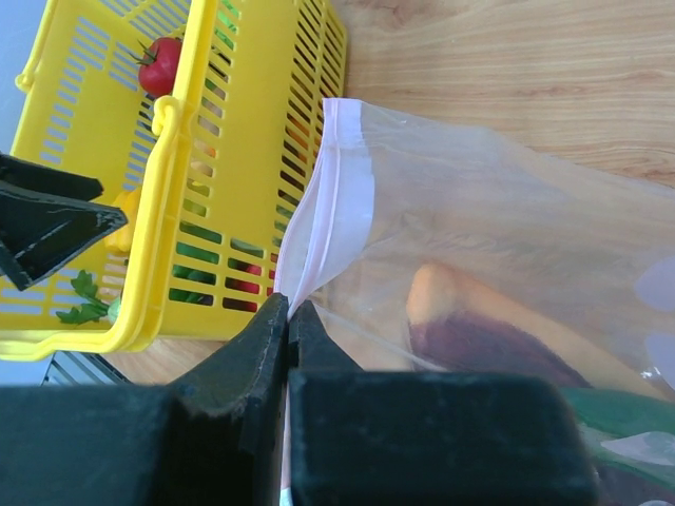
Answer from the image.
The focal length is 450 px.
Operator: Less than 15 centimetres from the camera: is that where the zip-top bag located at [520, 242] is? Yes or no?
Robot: No
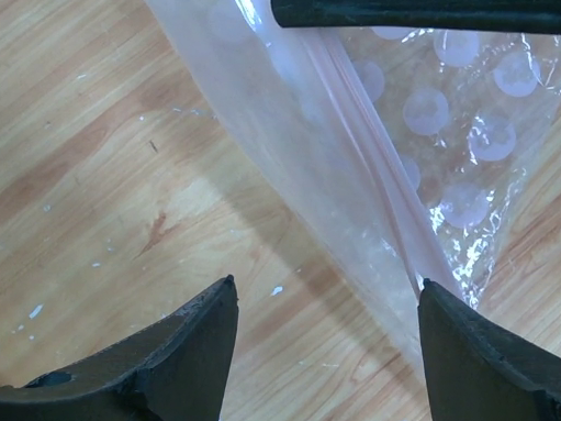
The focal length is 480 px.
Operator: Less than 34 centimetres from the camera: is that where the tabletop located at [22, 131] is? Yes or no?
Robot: Yes
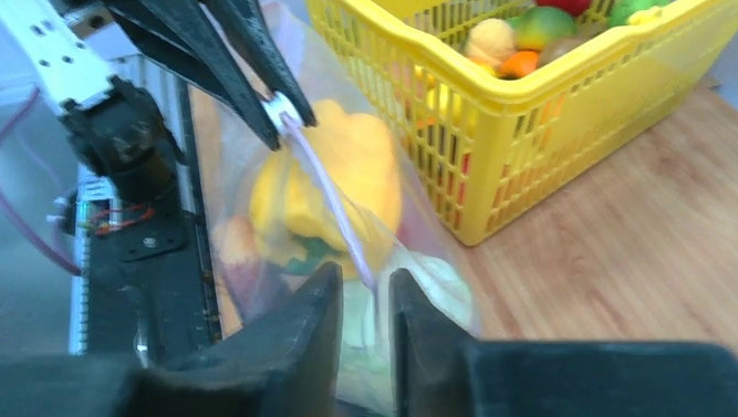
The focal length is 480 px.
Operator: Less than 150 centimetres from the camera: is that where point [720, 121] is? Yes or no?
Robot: Yes
